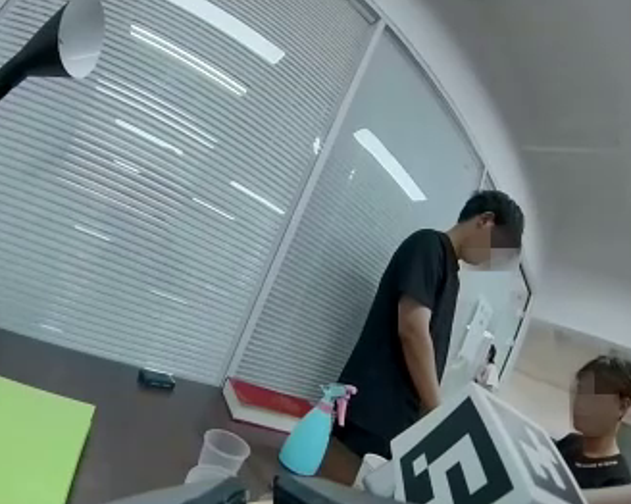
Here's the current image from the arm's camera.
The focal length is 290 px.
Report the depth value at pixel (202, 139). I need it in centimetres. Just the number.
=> 79.7
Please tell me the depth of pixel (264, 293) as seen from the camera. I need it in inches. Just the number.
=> 36.5
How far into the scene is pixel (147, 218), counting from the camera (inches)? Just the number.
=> 27.7
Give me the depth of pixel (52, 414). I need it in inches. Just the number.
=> 9.3
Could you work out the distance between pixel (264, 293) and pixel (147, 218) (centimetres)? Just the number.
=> 42.4
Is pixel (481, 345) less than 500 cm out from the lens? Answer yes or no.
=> yes
